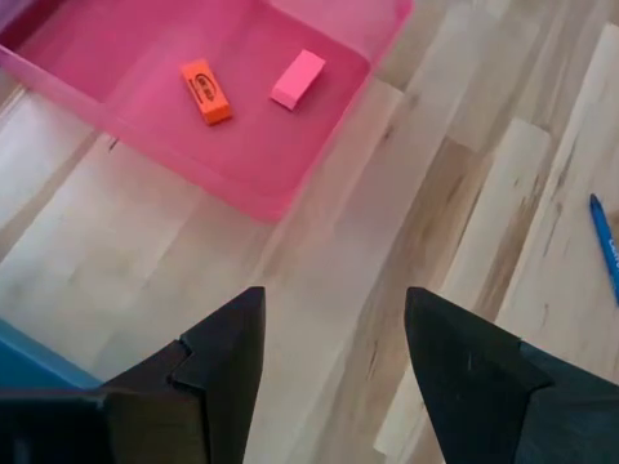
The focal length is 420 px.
Looking through the camera, the orange eraser at (205, 90) is about 0.314 m away.
Measured from the camera, the point at (521, 410) is 0.062 m away.
The point at (395, 230) lies at roughly 0.308 m from the camera.
The point at (542, 266) is more remote from the camera than the point at (471, 366) by 0.237 m.
The z-distance from the camera to the pink eraser at (298, 77) is 0.326 m.
